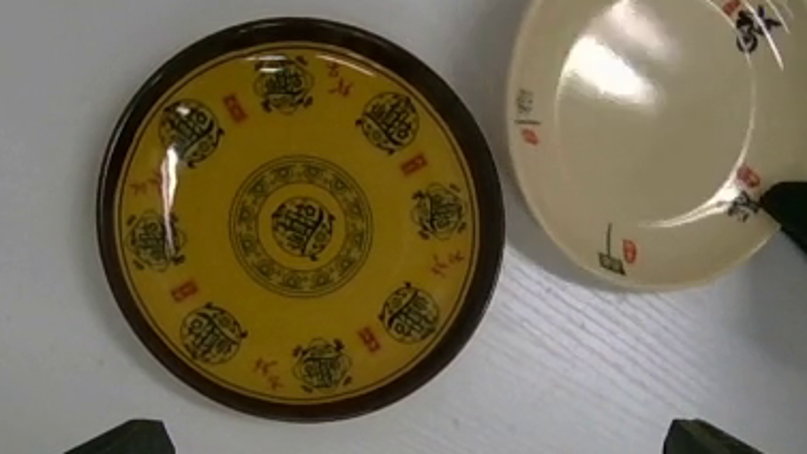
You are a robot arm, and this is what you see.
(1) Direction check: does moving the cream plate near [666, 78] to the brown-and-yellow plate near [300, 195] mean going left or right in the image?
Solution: left
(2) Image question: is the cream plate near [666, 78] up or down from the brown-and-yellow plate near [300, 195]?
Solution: up
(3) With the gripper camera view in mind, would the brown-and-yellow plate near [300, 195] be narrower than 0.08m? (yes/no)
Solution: no
